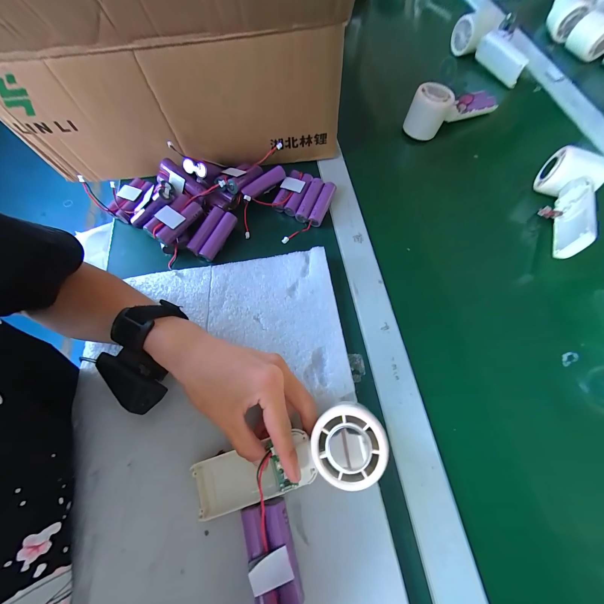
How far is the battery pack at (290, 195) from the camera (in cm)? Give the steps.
Edges: (301, 172), (281, 212)
Actual span ~ 6.2 cm
Span in pixels = sqrt((301 - 281)**2 + (212 - 172)**2) = 45 px
Focal length ~ 260 px
Depth = focal length * actual span / span in pixels = 260 * 6.2 / 45 = 35.8 cm
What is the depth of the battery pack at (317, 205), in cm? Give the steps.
Edges: (332, 182), (311, 225)
Actual span ~ 6.5 cm
Span in pixels = sqrt((332 - 311)**2 + (225 - 182)**2) = 48 px
Depth = focal length * actual span / span in pixels = 260 * 6.5 / 48 = 35.2 cm
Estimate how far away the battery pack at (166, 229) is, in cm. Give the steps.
Edges: (198, 202), (158, 242)
Actual span ~ 7.0 cm
Span in pixels = sqrt((198 - 158)**2 + (242 - 202)**2) = 57 px
Depth = focal length * actual span / span in pixels = 260 * 7.0 / 57 = 31.9 cm
